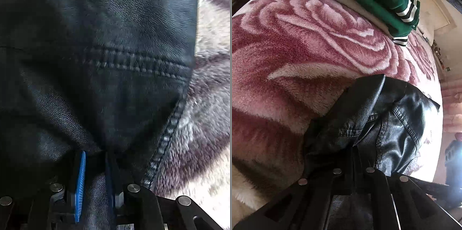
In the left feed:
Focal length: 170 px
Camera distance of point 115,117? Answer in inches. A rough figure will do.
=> 4
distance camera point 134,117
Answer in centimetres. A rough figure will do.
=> 11
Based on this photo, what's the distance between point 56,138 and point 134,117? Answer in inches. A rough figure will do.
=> 2
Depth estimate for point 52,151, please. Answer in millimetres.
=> 112
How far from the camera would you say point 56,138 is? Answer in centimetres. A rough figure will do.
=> 11
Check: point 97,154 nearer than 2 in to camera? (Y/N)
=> N
